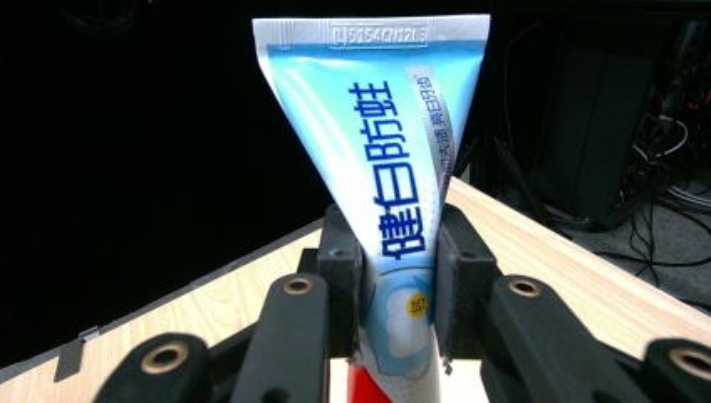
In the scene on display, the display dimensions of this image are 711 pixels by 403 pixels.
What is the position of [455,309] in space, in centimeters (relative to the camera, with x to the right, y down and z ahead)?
(2.1, 2.3, 7.6)

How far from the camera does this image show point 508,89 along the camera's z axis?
4.218 ft

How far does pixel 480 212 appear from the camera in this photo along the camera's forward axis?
46.7cm

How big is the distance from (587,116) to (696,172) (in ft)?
2.029

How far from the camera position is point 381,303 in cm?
8.4

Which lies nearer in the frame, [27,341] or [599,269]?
[599,269]

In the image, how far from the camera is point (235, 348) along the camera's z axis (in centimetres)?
6.5

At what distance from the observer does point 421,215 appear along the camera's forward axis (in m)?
0.083

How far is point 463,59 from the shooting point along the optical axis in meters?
0.091

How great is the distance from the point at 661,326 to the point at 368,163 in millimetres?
363

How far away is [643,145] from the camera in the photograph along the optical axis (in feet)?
3.913

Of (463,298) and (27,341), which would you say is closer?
(463,298)

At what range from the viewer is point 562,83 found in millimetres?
1138

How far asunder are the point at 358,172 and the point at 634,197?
150.5 centimetres

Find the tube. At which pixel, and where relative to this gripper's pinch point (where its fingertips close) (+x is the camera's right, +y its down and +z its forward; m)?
(381,160), offset (-0.003, -0.016, -0.030)

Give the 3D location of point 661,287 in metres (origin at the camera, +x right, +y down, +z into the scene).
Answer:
(0.914, 0.258, 1.078)

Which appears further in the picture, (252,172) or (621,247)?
(621,247)

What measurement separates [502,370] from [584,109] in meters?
1.296
